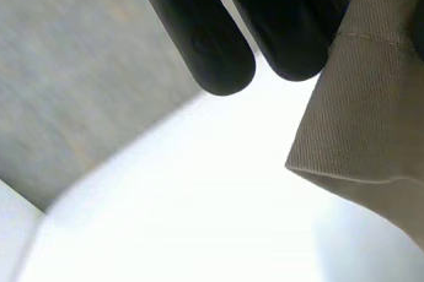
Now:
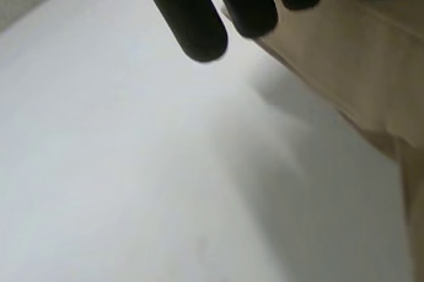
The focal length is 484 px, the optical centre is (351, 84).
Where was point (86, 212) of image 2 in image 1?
out of view
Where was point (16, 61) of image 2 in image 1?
[162, 178]
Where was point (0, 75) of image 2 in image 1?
[147, 191]
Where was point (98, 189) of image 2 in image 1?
out of view
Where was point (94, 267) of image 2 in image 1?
out of view
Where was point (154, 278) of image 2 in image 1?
out of view
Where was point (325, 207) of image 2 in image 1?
out of view
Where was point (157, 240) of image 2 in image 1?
out of view
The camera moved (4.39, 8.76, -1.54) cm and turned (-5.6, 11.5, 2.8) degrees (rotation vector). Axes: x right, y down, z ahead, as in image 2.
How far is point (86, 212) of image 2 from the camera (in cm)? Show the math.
Match in image 1: out of view, so can't triangulate
Depth by eye: about 24.8 cm
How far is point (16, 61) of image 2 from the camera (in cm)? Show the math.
Match in image 1: (162, 178)
Lens distortion: small
Without the rotation = (162, 178) rotated by (5.6, -11.5, -2.8) degrees = (47, 149)
Parallax in y = 149 - 61 = 88 px
Pixels from centre = 149 - 84 = 65 px
Depth = (focal length * move down - pixels from centre * move ahead) / parallax = (484 * 8.76 - 65 * (-1.54)) / 88 = (4239.84 - (-100.1)) / 88 = 4339.94 / 88 = 49.3 cm
